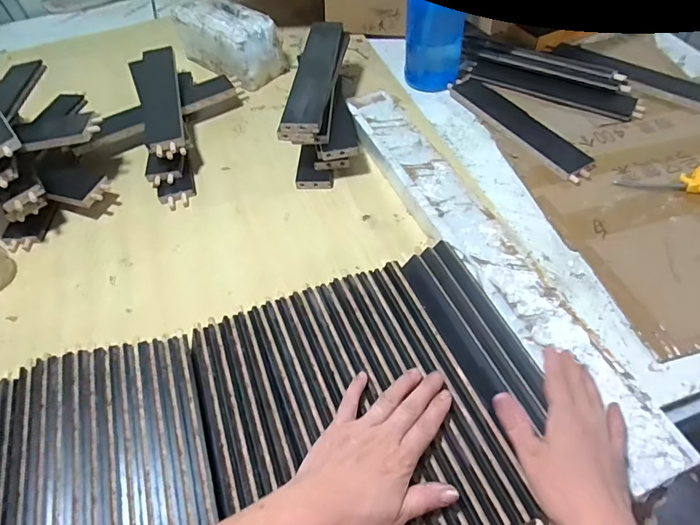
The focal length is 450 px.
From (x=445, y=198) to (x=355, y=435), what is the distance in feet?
1.15

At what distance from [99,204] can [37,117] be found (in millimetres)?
216

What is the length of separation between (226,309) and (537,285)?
37.4 cm

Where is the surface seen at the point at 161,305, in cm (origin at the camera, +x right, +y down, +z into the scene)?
(-24.6, 5.6, 59.2)

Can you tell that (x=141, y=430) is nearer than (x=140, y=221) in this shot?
Yes

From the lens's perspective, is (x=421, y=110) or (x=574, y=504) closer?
(x=574, y=504)

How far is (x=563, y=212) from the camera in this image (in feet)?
2.15

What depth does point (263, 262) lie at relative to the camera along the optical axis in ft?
2.04

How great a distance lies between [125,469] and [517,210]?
58.6 cm

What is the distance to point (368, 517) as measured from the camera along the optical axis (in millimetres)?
349

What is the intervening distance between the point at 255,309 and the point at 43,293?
0.32 m

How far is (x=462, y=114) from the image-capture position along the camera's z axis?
81.3 cm

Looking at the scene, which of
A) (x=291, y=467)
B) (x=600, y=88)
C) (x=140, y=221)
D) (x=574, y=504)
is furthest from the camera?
(x=600, y=88)

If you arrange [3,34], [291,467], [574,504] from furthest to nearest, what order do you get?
[3,34]
[291,467]
[574,504]

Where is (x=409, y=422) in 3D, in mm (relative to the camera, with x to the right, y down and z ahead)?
(54, 145, 410)

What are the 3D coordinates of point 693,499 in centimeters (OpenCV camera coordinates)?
(88.4, 61.1, 116.8)

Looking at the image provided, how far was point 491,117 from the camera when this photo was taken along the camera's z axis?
2.599 ft

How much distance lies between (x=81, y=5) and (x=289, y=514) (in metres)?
1.35

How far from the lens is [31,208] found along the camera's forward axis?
64.6 cm

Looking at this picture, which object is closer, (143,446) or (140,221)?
(143,446)

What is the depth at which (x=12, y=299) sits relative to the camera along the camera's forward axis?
620mm

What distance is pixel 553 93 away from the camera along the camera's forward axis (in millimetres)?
822

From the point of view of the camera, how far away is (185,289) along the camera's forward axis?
1.983ft
